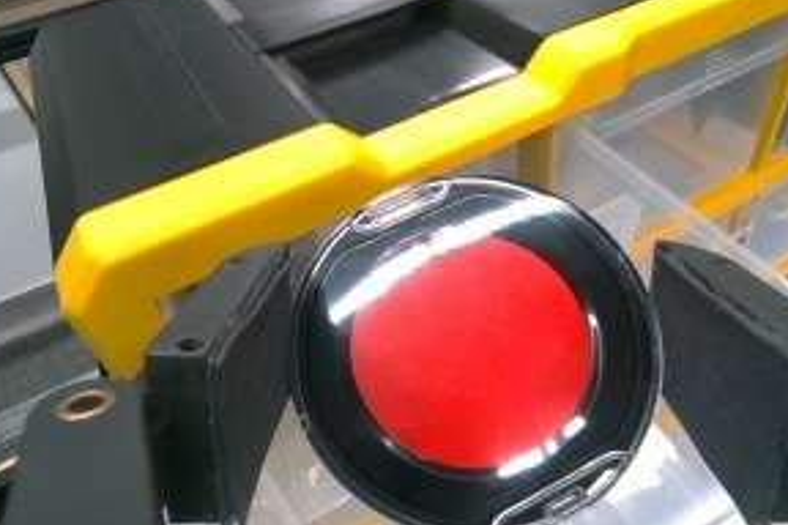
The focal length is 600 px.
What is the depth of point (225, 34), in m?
0.192
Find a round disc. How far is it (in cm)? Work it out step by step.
Pixel: (474, 356)
Opposite edges: (291, 359), (658, 359)
Apparent size = 658 - 291 = 367 px
True size ~ 5.1 cm
Depth = focal length * true size / apparent size = 600 * 5.1 / 367 = 8.3 cm
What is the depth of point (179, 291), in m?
0.124
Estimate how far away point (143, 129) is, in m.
0.152
